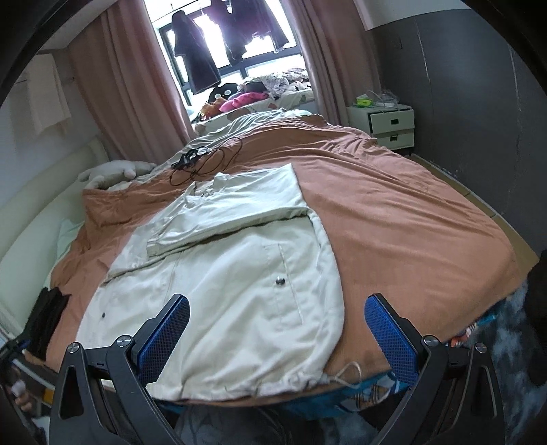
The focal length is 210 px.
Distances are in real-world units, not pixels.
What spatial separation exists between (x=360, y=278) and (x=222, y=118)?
6.041 feet

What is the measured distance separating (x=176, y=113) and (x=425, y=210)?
1.894m

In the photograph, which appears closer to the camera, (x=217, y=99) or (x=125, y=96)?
(x=125, y=96)

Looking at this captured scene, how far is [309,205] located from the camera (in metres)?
0.497

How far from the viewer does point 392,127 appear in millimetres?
1268

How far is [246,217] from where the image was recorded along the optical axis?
0.479 meters

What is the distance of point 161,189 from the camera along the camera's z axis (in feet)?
3.136

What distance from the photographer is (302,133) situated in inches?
34.41

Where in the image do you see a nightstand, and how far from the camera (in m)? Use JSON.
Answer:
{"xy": [388, 124], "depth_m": 1.255}

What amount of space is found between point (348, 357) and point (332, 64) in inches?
75.67

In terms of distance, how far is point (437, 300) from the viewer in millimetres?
227

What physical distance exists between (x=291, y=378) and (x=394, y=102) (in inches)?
73.12

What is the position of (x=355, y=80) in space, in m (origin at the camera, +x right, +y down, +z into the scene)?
(0.679, -1.344, 1.374)

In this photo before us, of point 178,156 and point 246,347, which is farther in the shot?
point 178,156

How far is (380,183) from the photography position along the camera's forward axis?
19.19 inches

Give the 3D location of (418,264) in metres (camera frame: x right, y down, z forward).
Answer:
(0.231, 0.046, 0.288)

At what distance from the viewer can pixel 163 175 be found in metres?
1.029

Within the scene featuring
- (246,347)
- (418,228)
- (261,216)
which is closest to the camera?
(246,347)
